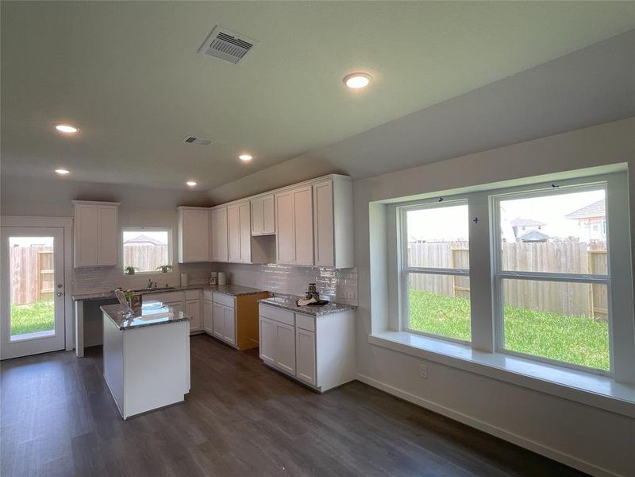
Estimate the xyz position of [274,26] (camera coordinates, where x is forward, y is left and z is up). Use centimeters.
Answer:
(165, 21, 102)

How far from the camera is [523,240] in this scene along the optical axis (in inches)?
119

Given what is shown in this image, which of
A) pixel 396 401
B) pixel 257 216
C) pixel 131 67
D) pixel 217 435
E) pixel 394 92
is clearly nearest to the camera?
pixel 131 67

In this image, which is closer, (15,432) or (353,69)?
(353,69)

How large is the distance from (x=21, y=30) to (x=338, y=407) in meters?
3.60

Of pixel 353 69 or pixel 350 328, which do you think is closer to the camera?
pixel 353 69

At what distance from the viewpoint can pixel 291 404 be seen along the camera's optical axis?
11.5 feet

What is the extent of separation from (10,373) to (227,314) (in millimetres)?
2829

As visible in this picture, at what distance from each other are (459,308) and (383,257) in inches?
39.5

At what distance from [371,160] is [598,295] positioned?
7.33 feet

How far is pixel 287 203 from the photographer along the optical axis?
4.61 m

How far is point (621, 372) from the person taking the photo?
96.7 inches

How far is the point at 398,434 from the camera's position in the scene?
114 inches

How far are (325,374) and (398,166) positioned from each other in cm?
238

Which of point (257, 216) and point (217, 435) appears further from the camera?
point (257, 216)

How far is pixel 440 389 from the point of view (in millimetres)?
3232

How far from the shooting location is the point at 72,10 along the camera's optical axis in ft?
4.97

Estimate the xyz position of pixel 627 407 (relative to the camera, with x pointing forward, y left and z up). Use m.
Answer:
(2.18, -1.98, -1.08)

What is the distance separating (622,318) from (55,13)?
150 inches

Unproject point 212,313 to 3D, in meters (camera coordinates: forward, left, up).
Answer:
(6.03, 1.85, -1.32)

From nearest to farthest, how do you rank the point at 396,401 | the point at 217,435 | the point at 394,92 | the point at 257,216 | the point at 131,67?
the point at 131,67 → the point at 394,92 → the point at 217,435 → the point at 396,401 → the point at 257,216

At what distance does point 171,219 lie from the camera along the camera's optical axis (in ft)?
21.6

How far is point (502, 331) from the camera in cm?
316
